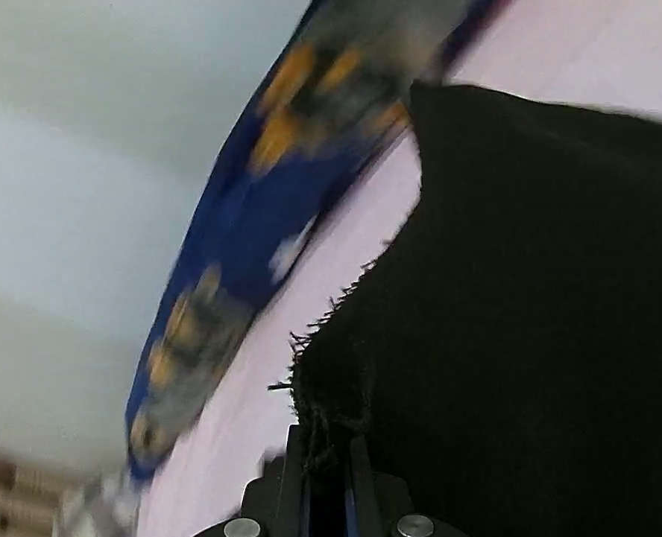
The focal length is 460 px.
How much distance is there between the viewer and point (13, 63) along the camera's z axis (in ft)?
1.46

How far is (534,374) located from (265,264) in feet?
1.31

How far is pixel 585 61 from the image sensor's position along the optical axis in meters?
0.25

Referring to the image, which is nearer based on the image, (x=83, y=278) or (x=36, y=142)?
(x=36, y=142)

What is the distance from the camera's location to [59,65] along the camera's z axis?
18.15 inches

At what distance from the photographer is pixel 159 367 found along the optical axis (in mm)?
602

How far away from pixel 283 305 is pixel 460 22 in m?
0.35

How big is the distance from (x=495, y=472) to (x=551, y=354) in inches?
1.52

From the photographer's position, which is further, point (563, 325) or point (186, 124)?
point (186, 124)

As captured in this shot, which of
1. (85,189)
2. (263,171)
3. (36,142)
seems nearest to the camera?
(263,171)

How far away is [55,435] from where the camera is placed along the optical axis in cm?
95.4

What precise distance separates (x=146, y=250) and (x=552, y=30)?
23.56 inches

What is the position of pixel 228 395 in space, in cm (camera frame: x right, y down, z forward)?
(-13.1, 16.0, 55.7)

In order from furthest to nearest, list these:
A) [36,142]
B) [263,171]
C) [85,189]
[85,189] > [36,142] > [263,171]

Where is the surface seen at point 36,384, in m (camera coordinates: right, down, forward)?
(-0.642, 0.236, 0.826)

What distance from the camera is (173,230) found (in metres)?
0.64

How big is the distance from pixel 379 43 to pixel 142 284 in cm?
52.5

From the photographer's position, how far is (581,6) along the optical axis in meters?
0.27

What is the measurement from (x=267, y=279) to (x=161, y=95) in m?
0.27

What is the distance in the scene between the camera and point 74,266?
0.66 m

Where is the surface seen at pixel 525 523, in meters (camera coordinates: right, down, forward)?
(0.054, 0.069, 0.104)

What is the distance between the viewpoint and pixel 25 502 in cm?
97.2

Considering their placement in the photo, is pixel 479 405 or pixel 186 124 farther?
pixel 186 124
